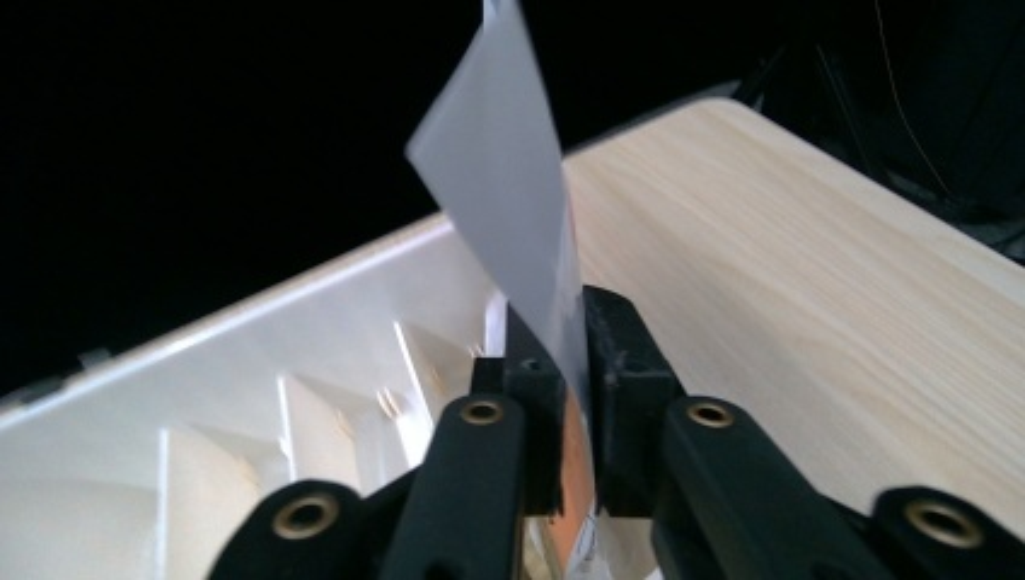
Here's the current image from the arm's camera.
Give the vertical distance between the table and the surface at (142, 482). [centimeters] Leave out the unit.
3.1

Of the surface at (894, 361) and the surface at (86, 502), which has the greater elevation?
surface at (86, 502)

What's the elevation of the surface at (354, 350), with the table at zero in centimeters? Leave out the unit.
5.3

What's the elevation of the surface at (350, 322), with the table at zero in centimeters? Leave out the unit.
6.9

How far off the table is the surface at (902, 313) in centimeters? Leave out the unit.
0.0

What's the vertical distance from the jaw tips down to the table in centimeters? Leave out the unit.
14.2

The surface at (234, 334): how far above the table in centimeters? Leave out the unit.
8.8

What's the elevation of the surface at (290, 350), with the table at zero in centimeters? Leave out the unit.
6.9

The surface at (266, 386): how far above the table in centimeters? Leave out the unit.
5.5

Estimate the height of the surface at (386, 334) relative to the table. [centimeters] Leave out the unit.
5.4

